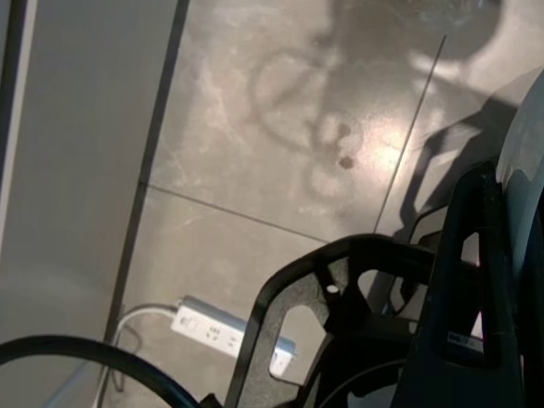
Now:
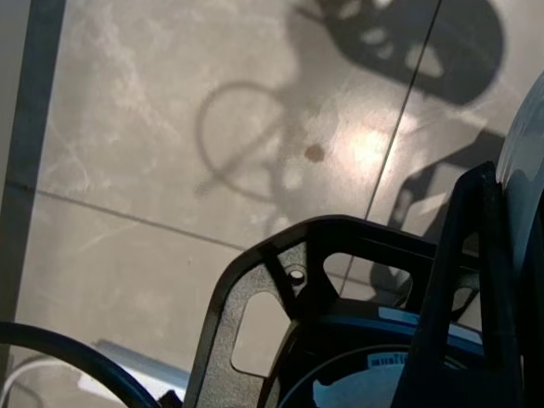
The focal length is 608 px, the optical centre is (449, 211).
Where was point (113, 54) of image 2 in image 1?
[208, 91]
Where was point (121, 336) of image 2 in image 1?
[200, 293]
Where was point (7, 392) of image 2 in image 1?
[119, 331]
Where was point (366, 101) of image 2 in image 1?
[383, 126]
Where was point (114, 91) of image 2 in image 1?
[207, 116]
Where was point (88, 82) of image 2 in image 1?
[189, 110]
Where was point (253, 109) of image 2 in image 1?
[303, 131]
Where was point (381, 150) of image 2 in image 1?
[393, 161]
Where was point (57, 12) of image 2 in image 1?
[171, 62]
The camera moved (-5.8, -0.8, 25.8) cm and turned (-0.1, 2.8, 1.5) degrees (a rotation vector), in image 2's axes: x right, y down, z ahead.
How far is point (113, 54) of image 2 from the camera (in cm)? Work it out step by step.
Same point in image 1: (208, 91)
Lens distortion: small
Corrected for the turn = (208, 91) rotated by (0.1, -2.8, -1.5) degrees = (170, 94)
Disparity in x = 170 - 113 = 57 px
Pixels from centre = 170 - 449 = -279 px
Depth = (focal length × move right - pixels from centre × move ahead) / disparity = (608 × (-5.8) - (-279) × 25.8) / 57 = (-3526.4 - (-7198.2)) / 57 = 3671.8 / 57 = 64.4 cm
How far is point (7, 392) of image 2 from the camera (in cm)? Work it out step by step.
Same point in image 1: (119, 331)
Lens distortion: small
Corrected for the turn = (119, 331) rotated by (0.1, -2.8, -1.5) degrees = (83, 343)
Disparity in x = 83 - 7 = 76 px
Pixels from centre = 83 - 449 = -366 px
Depth = (focal length × move right - pixels from centre × move ahead) / disparity = (608 × (-5.8) - (-366) × 25.8) / 76 = (-3526.4 - (-9442.8)) / 76 = 5916.4 / 76 = 77.8 cm
